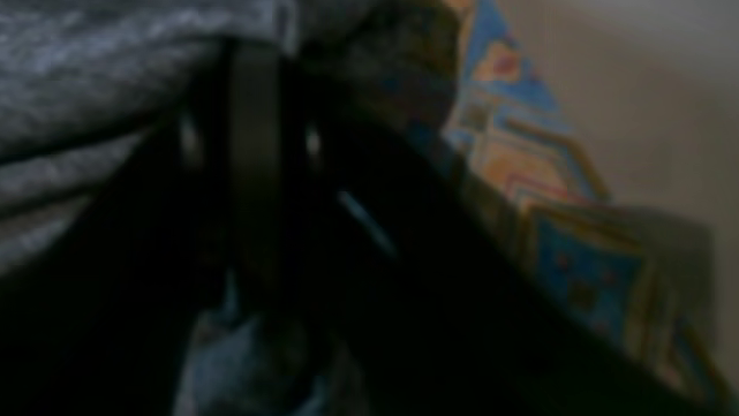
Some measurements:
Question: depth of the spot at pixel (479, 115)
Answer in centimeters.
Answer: The spot at pixel (479, 115) sits about 18.7 centimeters away.

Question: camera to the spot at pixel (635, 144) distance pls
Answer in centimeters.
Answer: Around 19.1 centimeters.

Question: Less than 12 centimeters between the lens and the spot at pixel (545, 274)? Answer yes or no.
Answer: no

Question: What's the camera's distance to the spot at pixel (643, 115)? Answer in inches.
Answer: It's 7.6 inches away.

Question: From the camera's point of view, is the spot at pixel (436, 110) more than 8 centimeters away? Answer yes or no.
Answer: yes

